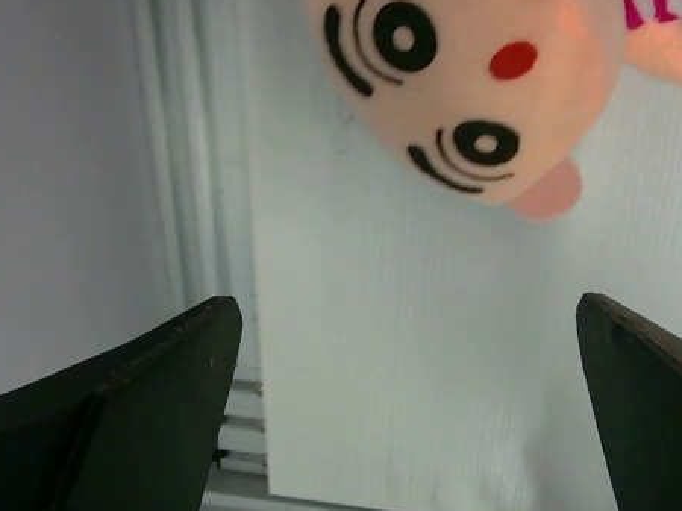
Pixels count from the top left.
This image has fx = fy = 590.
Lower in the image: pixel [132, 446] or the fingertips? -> pixel [132, 446]
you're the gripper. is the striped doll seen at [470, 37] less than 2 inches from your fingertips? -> no
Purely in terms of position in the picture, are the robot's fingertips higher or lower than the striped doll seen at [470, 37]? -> lower
